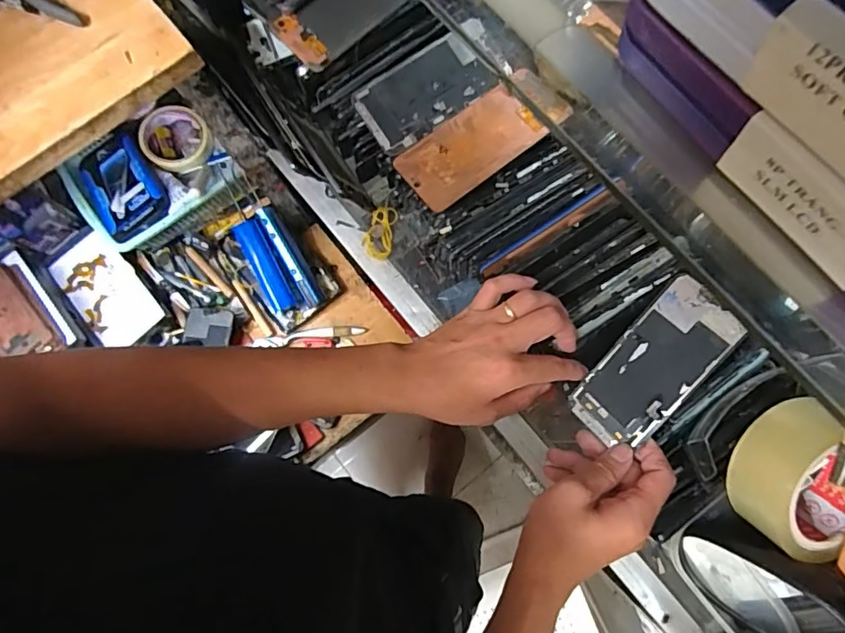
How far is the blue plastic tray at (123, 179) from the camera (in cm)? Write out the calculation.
Endpoints: (99, 146), (148, 229)
Actual size ≈ 13.7 cm
Apparent size = sqrt((148 - 99)^2 + (229 - 146)^2) = 96 px
Focal length ≈ 530 px
Distance from the camera = focal length * actual size / apparent size = 530 * 13.7 / 96 = 75.6 cm
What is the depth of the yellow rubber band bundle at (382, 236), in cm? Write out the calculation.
Endpoints: (383, 206), (376, 259)
Actual size ≈ 5.7 cm
Apparent size = sqrt((383 - 376)^2 + (259 - 206)^2) = 53 px
Distance from the camera = focal length * actual size / apparent size = 530 * 5.7 / 53 = 57.0 cm
